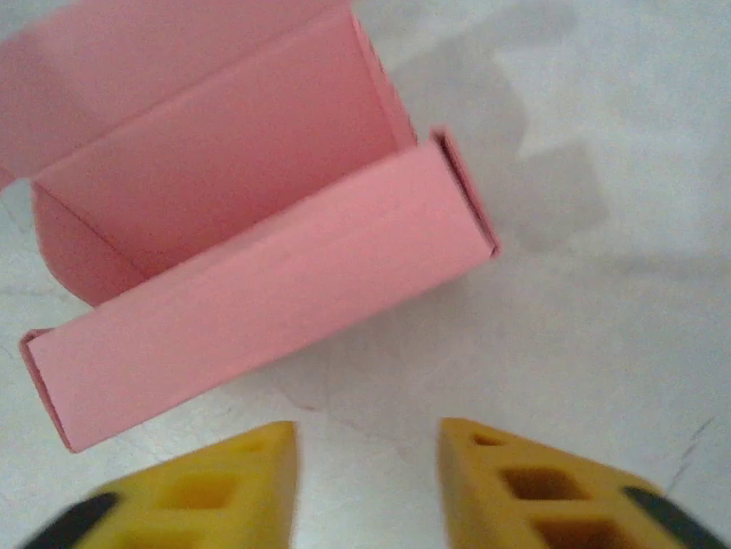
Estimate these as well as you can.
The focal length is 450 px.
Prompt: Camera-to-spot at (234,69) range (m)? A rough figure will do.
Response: 0.17 m

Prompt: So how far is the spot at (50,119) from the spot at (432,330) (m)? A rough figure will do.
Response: 0.18 m

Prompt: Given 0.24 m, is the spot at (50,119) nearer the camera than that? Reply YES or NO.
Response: YES

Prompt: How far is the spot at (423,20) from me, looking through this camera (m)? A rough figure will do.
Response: 0.27 m

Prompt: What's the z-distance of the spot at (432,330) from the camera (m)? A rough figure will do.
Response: 0.23 m

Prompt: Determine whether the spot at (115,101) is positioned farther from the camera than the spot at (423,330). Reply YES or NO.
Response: NO

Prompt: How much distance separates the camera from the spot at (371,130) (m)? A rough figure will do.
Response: 0.20 m

